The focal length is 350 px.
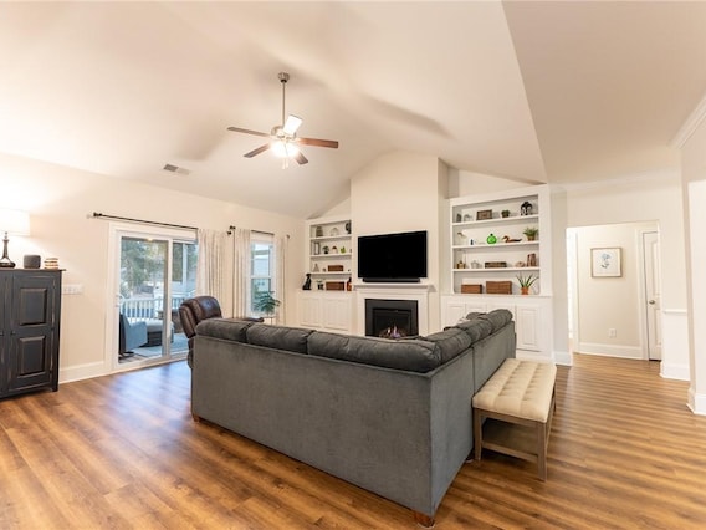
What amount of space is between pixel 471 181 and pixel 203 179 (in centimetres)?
439

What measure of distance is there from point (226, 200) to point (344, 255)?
97.4 inches

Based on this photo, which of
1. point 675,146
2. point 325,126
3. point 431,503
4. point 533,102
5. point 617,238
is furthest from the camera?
point 617,238

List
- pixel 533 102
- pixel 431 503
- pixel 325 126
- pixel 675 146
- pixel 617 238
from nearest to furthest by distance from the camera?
1. pixel 431 503
2. pixel 533 102
3. pixel 675 146
4. pixel 325 126
5. pixel 617 238

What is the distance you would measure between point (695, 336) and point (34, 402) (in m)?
6.59

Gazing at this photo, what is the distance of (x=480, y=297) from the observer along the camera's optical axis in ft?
17.5

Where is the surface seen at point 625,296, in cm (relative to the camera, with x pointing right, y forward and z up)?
(438, 563, -51)

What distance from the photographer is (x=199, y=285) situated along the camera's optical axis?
556cm

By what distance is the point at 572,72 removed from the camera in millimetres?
2535

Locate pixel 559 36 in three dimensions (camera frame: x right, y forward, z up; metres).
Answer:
(1.30, 2.20, 1.43)

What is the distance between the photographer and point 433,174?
574cm

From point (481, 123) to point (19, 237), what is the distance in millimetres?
5418

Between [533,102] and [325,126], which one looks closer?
[533,102]

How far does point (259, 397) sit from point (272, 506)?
2.55 ft

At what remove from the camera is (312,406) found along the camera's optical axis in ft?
7.38

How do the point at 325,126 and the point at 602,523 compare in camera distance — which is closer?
the point at 602,523

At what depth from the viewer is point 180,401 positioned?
3.61 m

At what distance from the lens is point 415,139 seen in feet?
16.3

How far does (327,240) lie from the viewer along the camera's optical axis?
763cm

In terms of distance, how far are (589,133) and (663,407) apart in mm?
2767

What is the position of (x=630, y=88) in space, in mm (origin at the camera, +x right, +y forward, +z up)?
(2114, 2672, 1340)

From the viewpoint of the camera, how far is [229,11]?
9.15 feet
